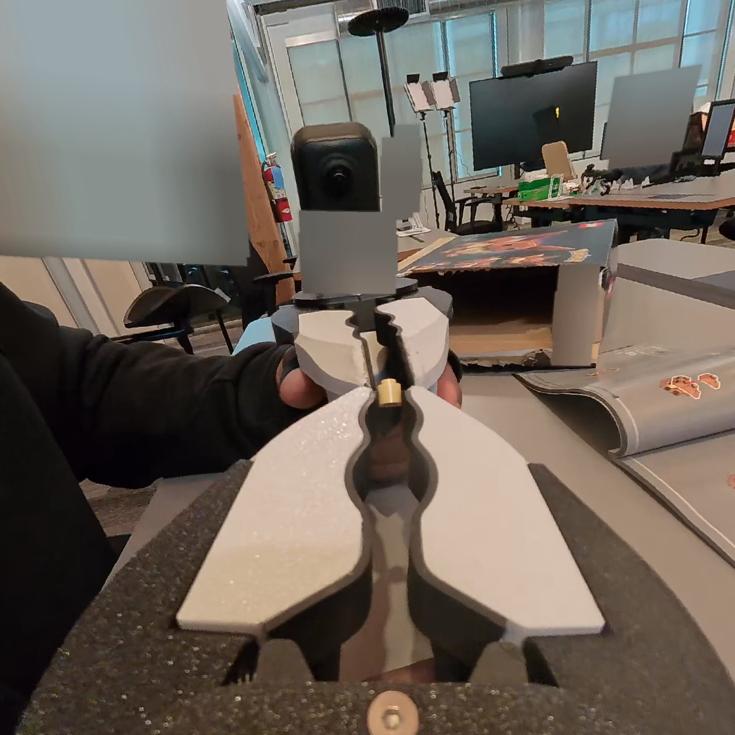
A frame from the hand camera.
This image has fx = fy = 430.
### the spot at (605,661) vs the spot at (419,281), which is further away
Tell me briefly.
It would be the spot at (419,281).

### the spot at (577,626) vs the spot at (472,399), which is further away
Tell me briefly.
It would be the spot at (472,399).

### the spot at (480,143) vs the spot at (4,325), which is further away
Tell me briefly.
It would be the spot at (480,143).

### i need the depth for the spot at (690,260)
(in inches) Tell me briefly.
Its depth is about 24.8 in.

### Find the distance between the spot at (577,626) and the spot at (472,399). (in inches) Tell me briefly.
Around 12.5 in, point to point.

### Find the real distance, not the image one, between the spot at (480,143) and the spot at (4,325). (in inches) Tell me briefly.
roughly 226.2 in

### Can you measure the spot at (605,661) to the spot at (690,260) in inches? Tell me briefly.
Approximately 29.7 in.

